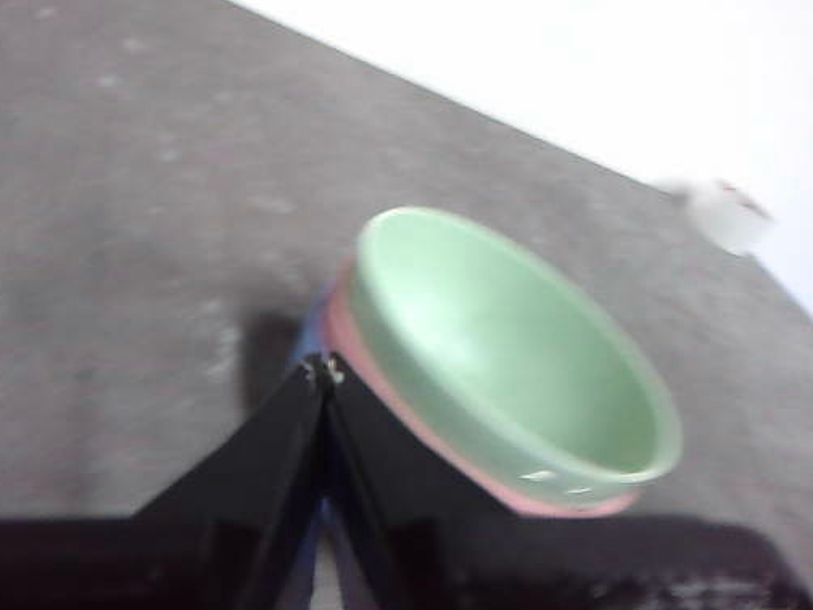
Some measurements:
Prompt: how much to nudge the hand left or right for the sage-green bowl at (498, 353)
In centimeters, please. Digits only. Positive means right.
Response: 8.8

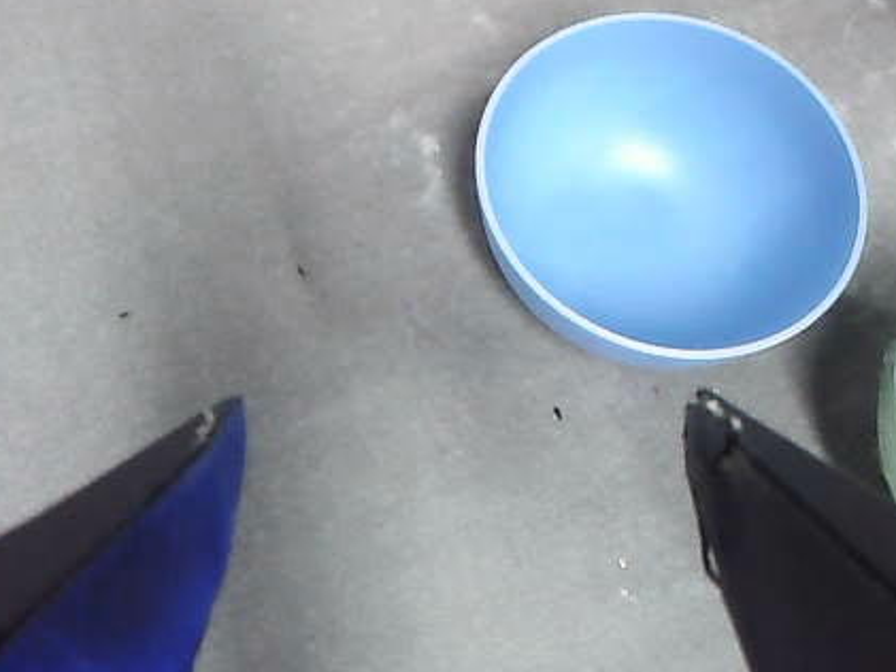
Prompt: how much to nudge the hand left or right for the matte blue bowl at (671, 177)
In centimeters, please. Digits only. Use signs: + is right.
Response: 9.2

